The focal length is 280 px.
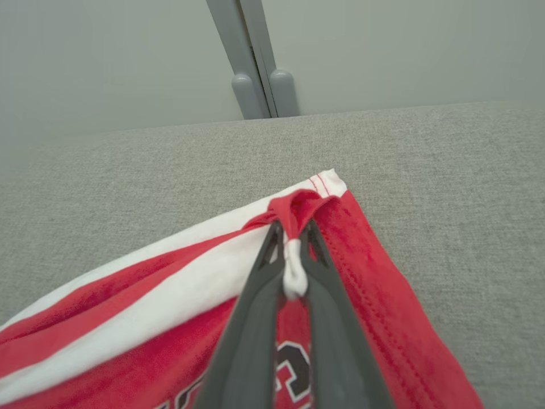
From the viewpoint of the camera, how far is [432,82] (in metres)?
0.43

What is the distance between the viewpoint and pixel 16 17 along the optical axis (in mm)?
436

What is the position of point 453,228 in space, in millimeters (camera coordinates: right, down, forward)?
(100, 13, 151)

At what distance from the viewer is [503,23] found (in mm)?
349

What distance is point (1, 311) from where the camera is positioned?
0.556ft

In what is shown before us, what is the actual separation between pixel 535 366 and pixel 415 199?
3.71 inches

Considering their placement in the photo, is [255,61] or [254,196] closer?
[254,196]

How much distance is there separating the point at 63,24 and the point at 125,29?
0.10 m

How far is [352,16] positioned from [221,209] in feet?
1.16

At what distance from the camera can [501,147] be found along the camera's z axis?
181mm

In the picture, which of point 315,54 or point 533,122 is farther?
point 315,54

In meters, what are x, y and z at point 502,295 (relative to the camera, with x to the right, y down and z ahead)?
(0.110, 0.044, 0.128)

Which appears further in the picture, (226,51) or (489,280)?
(226,51)

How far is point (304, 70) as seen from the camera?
45.4 centimetres

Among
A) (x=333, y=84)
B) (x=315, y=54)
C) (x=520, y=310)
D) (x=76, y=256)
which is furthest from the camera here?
(x=333, y=84)

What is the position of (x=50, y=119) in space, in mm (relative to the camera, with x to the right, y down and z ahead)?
(-498, -190, 629)

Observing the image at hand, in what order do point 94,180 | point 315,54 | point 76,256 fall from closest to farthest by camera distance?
point 76,256
point 94,180
point 315,54

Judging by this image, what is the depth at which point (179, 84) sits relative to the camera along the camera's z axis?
0.51 metres

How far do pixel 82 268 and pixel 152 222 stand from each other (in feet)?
0.16

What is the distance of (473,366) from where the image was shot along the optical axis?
115mm

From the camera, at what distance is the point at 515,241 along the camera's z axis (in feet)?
0.46

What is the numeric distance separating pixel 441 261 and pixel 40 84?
0.73 metres
